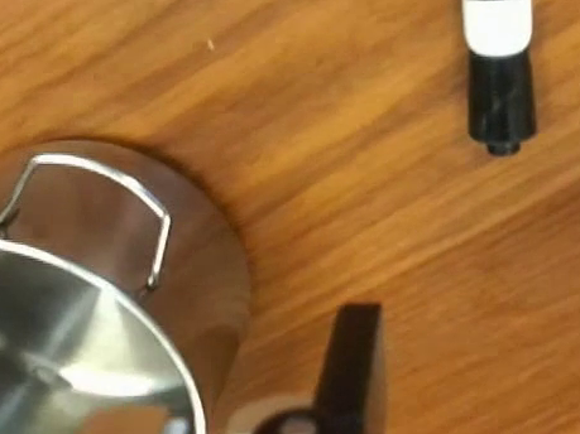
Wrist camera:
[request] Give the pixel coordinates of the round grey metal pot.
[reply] <85, 250>
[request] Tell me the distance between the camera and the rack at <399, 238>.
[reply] I can't tell, because I don't see any rack.
